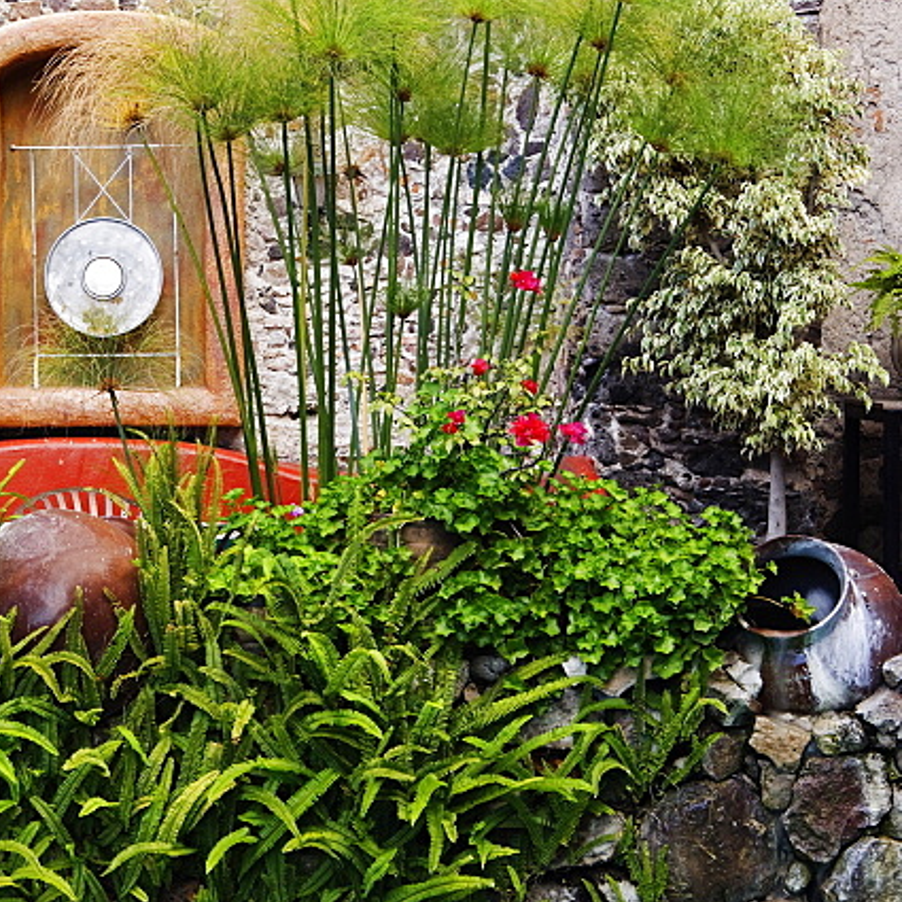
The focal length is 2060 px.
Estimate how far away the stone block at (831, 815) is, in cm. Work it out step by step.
Endpoints: (826, 756), (826, 863)
Physical size ≈ 22.2 cm
Size in the image = 863 - 756 = 107 px
Depth = focal length × physical size / size in the image = 2060 × 22.2 / 107 = 427.4 cm
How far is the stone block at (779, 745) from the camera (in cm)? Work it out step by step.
Endpoints: (748, 741), (810, 741)
Physical size ≈ 13.0 cm
Size in the image = 810 - 748 = 62 px
Depth = focal length × physical size / size in the image = 2060 × 13.0 / 62 = 431.9 cm
